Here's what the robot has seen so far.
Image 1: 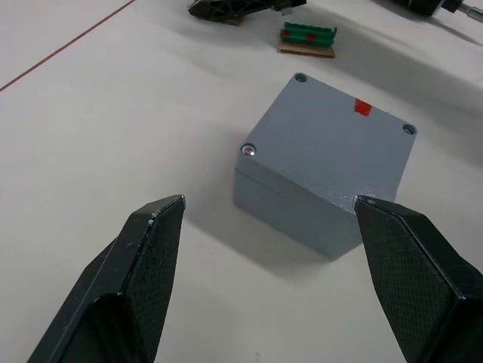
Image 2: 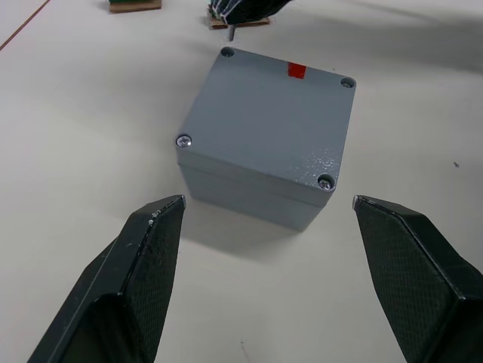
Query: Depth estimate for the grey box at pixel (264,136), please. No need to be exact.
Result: 142 mm or so.
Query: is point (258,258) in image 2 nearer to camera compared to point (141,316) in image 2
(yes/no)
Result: no
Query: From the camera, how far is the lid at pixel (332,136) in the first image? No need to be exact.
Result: Somewhere near 157 mm.
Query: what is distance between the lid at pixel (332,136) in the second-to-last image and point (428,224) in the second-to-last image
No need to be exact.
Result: Somewhere around 93 mm.
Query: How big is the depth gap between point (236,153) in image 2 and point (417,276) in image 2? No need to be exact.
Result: About 72 mm.
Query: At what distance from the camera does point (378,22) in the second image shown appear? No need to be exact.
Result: Somewhere near 286 mm.
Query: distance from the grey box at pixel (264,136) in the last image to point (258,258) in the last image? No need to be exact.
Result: Just about 71 mm.
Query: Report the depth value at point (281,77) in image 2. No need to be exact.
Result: The depth is 160 mm.
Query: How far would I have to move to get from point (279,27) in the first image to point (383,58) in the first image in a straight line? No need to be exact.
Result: Looks like 111 mm.
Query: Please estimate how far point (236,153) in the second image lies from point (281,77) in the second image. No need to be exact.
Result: Just about 55 mm.
